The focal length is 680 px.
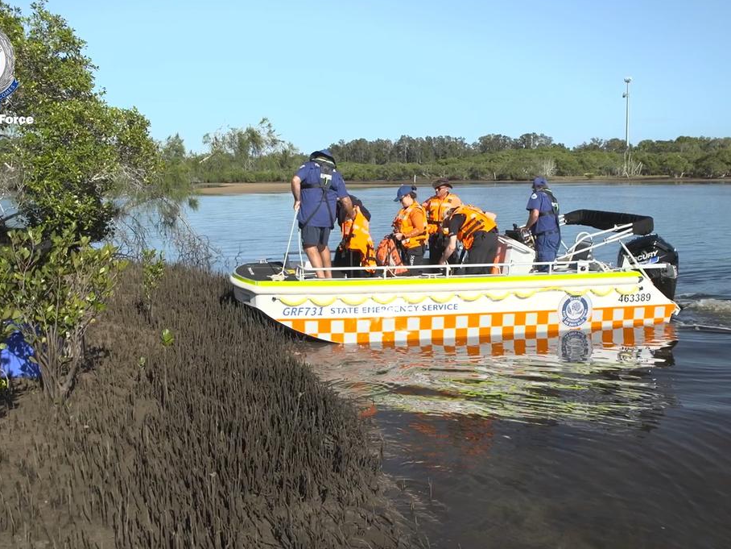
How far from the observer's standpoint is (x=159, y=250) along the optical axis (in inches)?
838

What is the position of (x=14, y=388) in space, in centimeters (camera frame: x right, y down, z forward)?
(-324, 106, 639)

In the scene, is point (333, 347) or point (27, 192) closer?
point (333, 347)

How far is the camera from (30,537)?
156 inches

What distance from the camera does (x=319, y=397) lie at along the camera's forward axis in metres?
6.25

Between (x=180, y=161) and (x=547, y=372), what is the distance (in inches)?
591

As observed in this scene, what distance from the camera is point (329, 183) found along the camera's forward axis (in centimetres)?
948

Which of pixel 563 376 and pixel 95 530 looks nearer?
pixel 95 530

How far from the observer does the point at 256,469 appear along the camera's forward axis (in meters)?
4.76

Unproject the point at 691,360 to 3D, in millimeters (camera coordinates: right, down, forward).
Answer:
(4281, 1129, 8820)

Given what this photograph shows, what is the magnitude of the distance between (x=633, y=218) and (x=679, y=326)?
6.07 ft

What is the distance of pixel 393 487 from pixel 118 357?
12.5 feet

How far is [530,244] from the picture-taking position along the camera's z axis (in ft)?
38.0

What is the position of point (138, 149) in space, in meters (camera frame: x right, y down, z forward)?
(-4.52, -2.49, 13.74)

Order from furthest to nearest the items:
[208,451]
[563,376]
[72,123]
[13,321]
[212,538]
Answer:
[72,123] > [563,376] > [13,321] > [208,451] > [212,538]

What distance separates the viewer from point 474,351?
9163mm

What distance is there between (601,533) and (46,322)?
4764 mm

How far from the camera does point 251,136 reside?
171ft

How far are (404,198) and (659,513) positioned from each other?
618 cm

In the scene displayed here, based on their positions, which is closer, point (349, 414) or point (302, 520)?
point (302, 520)

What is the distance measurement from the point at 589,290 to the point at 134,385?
252 inches

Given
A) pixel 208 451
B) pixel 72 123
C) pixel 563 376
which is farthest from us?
pixel 72 123

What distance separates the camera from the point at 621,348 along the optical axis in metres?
9.40
